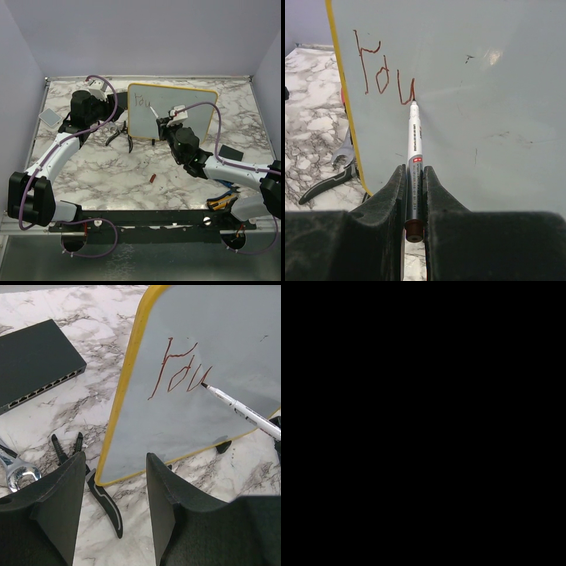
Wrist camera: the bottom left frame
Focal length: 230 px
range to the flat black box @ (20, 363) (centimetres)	33.4
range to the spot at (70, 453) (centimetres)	34.1
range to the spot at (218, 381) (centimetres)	23.6
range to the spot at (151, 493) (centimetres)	11.8
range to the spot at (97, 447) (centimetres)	36.2
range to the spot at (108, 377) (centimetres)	41.3
